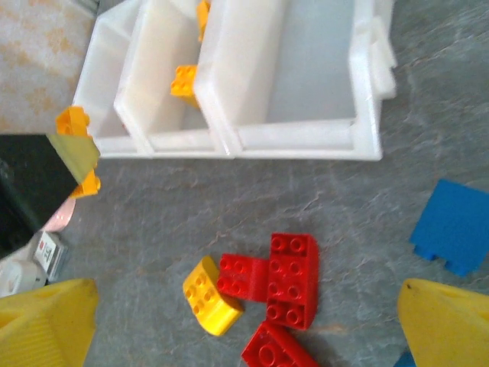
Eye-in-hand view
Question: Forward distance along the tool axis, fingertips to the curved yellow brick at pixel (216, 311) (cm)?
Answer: Approx. 10.4 cm.

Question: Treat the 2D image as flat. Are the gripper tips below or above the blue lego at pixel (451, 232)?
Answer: In the 2D image, the gripper tips are below the blue lego at pixel (451, 232).

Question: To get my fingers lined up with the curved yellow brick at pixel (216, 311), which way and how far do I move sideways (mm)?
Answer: For the curved yellow brick at pixel (216, 311): 26 mm left.

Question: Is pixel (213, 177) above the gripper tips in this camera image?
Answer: Yes.

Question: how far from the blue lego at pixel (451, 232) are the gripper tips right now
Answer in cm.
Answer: 12.0 cm.

